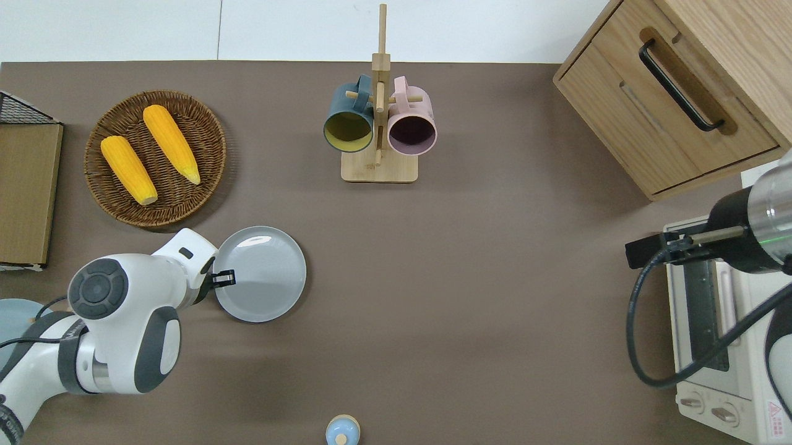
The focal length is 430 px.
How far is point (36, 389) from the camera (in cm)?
50.6
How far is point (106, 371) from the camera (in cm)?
50.9
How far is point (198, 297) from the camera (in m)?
0.692
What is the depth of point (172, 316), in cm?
56.5
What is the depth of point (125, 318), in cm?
50.0
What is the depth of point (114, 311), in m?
0.487
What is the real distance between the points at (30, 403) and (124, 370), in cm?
10.5
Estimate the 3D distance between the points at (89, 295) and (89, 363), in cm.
8.9
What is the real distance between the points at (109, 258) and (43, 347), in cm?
13.4
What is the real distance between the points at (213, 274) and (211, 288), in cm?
4.2
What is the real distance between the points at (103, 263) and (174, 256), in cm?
13.4
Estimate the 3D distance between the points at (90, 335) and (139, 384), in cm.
8.3
